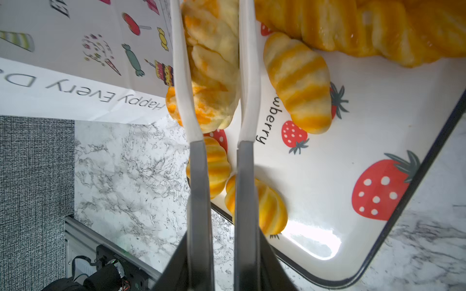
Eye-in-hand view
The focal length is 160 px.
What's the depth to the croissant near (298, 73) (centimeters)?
roughly 19 cm
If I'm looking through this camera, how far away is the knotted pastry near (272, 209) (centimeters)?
roughly 20 cm
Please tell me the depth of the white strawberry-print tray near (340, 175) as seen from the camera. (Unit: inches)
roughly 8 in
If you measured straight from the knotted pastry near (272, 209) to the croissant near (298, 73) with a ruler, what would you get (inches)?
roughly 6 in
